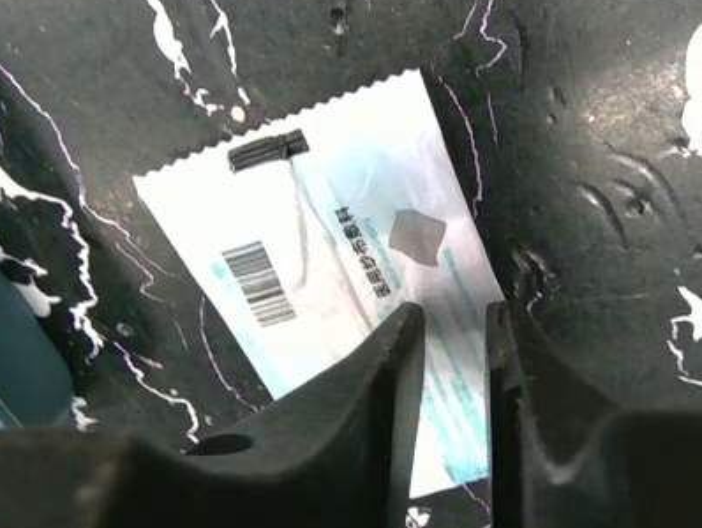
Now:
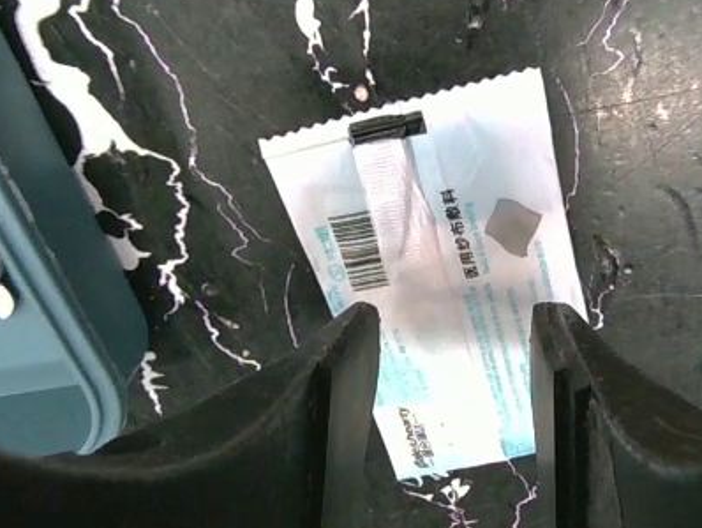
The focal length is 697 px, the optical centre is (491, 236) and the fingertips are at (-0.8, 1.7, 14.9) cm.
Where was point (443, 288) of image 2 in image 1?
[355, 311]
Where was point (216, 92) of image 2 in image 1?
[92, 127]
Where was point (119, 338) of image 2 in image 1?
[31, 389]
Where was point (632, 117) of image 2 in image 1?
[527, 110]
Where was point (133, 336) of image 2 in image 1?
[51, 384]
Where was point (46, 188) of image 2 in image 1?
out of view
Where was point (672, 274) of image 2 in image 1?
[604, 275]
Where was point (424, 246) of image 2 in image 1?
[327, 270]
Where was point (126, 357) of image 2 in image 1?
[43, 407]
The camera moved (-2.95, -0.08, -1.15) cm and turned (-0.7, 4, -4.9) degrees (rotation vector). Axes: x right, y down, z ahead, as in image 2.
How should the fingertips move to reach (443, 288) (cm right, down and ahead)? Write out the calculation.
Same point in image 1: (355, 311)
Lens distortion: small
Without the rotation = (355, 311) rotated by (0.7, -4, 4.9) degrees = (298, 289)
Disparity in x = 298 − 443 = -145 px
Pixels from centre = 298 − 491 = -193 px
Depth = (focal length × move right − pixels from centre × move ahead) / disparity = (697 × (-2.95) − (-193) × (-1.15)) / (-145) = (-2056.15 − 221.95) / (-145) = -2278.1 / (-145) = 15.7 cm
Right of the camera = (x − centre x) × depth / focal length = (443 − 491) × 15.7 / 697 = -1.1 cm
Down from the camera = (y − centre y) × depth / focal length = (288 − 236) × 15.7 / 697 = 1.2 cm
From the fingertips = (right, down, depth) − fingertips = (-1.1, 1.2, 15.7) − (-0.8, 1.7, 14.9) = (-0.3, -0.5, 0.8) cm
Is that point where the fingertips would close? maybe
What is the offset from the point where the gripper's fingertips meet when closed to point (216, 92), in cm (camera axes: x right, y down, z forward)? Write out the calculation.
Same point in image 1: (92, 127)
Lens distortion: small
Without the rotation = (92, 127) rotated by (0.7, -4, 4.9) degrees = (35, 76)
Disparity in x = 35 − 216 = -181 px
Pixels from centre = 35 − 491 = -456 px
Depth = (focal length × move right − pixels from centre × move ahead) / disparity = (697 × (-2.95) − (-456) × (-1.15)) / (-181) = (-2056.15 − 524.4) / (-181) = -2580.55 / (-181) = 14.3 cm
Right of the camera = (x − centre x) × depth / focal length = (216 − 491) × 14.3 / 697 = -5.6 cm
Down from the camera = (y − centre y) × depth / focal length = (92 − 236) × 14.3 / 697 = -3.0 cm
From the fingertips = (right, down, depth) − fingertips = (-5.6, -3.0, 14.3) − (-0.8, 1.7, 14.9) = (-4.8, -4.7, -0.6) cm
Is that point where the fingertips would close? no
